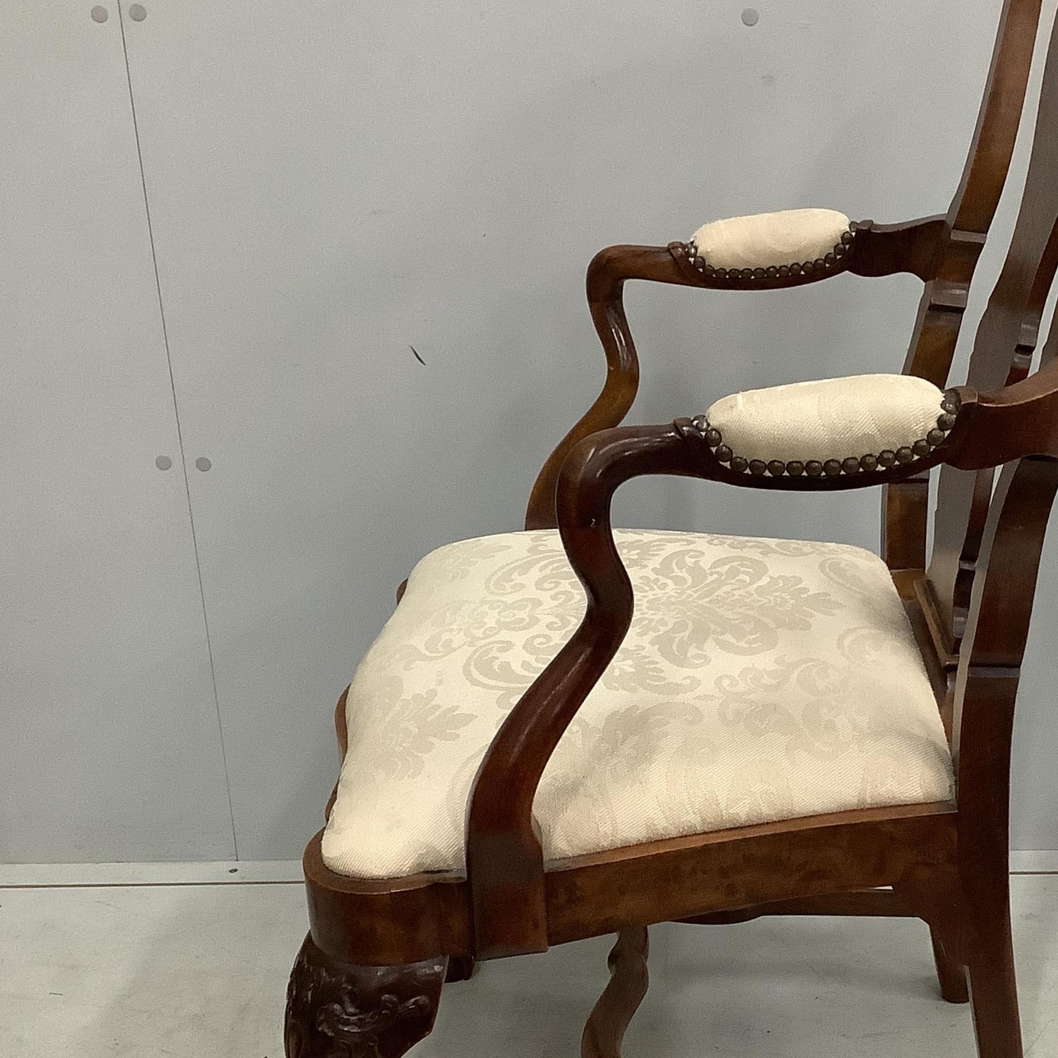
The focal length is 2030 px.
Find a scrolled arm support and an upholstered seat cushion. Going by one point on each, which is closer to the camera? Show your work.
Scrolled arm support: pixel (609, 600), depth ≈ 130.5 cm
Upholstered seat cushion: pixel (663, 709), depth ≈ 145.8 cm
Depths: 130.5 < 145.8
Closer: scrolled arm support
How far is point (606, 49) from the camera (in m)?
1.92
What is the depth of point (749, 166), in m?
1.97
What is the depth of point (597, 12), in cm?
190.8
